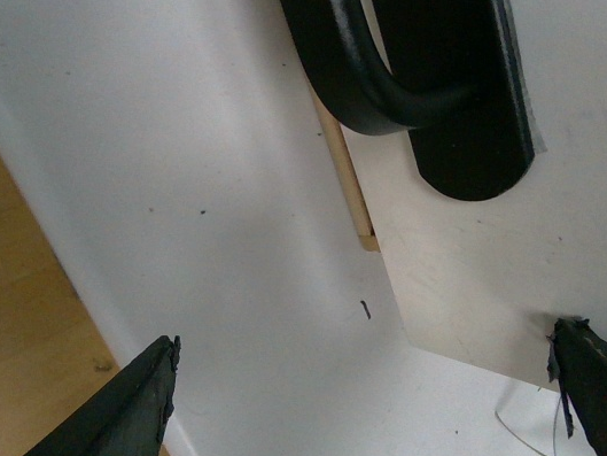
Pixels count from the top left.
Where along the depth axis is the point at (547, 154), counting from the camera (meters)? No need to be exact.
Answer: 0.09
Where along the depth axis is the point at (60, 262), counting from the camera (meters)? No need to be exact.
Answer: 0.19
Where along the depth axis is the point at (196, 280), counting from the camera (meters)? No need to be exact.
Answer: 0.23
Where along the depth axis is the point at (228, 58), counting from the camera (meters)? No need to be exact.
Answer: 0.24
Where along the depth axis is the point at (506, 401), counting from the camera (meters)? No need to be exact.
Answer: 0.41
